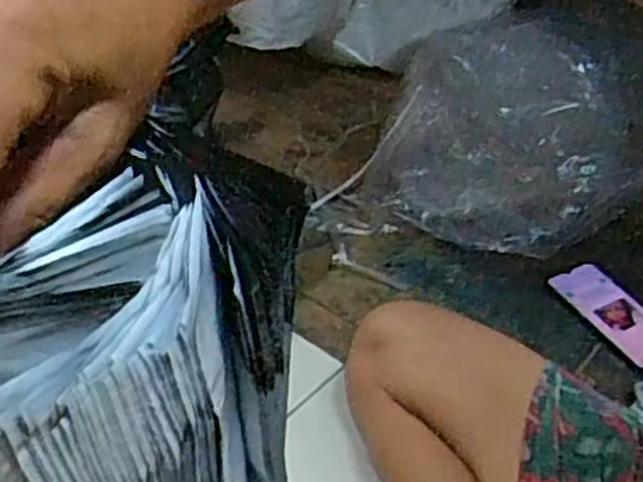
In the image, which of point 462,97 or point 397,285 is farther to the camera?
point 462,97

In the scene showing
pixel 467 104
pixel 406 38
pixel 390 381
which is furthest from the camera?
pixel 406 38

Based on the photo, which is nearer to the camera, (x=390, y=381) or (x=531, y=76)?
(x=390, y=381)

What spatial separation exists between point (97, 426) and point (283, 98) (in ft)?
3.475

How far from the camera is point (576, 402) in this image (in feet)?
2.064

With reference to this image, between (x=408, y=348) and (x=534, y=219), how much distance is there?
0.366 meters

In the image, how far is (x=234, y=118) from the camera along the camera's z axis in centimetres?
117.8

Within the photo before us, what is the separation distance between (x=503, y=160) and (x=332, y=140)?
0.912 feet

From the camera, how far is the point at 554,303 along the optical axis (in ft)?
3.008

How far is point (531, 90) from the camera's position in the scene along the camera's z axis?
1037 millimetres

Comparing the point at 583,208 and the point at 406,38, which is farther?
the point at 406,38

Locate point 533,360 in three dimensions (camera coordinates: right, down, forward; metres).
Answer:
(0.180, 0.102, 0.667)

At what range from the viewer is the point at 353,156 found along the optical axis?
44.23 inches

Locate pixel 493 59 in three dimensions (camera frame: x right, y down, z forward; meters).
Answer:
(0.238, -0.251, 1.087)

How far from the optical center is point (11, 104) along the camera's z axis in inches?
8.11

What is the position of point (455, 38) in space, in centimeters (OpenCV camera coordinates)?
(19.3, -29.0, 112.8)

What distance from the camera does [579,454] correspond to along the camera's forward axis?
0.598 metres

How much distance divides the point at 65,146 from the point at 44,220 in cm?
2.3

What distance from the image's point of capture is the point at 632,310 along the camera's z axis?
0.902 metres

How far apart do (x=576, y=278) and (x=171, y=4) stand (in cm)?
77.4

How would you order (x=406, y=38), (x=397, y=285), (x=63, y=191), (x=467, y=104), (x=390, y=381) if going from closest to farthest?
1. (x=63, y=191)
2. (x=390, y=381)
3. (x=397, y=285)
4. (x=467, y=104)
5. (x=406, y=38)

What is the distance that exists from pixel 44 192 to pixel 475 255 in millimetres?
780

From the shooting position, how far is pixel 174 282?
22.1 centimetres
